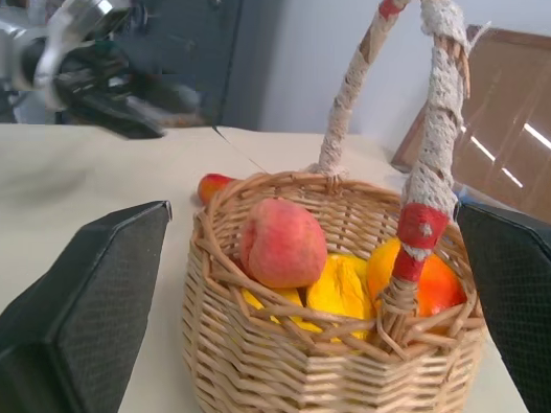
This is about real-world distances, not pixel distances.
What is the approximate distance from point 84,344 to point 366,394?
0.521ft

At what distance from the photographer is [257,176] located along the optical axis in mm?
314

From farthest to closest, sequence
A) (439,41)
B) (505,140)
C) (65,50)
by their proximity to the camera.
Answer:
(505,140)
(65,50)
(439,41)

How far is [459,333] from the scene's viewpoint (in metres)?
0.19

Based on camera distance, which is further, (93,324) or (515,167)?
(515,167)

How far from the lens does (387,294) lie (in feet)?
0.58

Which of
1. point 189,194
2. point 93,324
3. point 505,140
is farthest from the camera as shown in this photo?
point 505,140

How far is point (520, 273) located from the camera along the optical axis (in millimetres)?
73

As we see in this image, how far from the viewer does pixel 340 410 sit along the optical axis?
0.19 meters

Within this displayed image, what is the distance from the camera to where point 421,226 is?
0.16 metres

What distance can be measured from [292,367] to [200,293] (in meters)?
0.06

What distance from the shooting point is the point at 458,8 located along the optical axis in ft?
0.58

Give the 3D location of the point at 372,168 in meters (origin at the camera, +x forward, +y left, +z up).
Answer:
(0.781, -0.186, 0.073)

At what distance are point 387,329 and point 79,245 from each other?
140 millimetres

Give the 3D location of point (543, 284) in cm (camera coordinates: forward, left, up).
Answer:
(6.7, -4.5, -1.3)

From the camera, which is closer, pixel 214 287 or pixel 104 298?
pixel 104 298

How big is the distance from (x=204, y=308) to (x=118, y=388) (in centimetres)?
14.2

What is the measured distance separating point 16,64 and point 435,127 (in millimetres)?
317

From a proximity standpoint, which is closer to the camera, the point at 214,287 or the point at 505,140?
the point at 214,287

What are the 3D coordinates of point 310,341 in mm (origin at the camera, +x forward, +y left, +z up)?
(179, -15, -58)

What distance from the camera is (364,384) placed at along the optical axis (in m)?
0.19

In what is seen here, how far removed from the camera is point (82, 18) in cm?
29.9

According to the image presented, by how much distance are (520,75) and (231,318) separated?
0.68m
